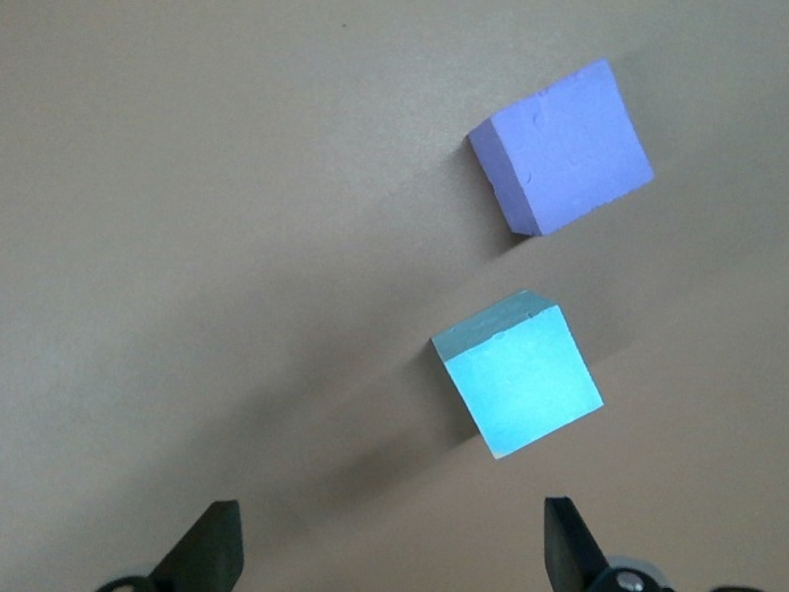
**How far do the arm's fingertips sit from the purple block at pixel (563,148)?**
0.169 m

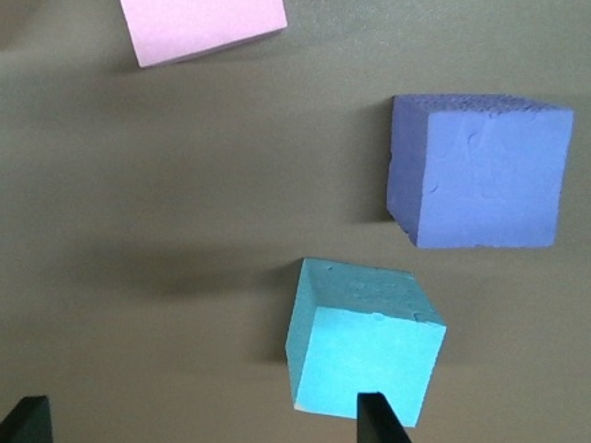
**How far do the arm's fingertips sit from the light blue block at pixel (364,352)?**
0.105 m

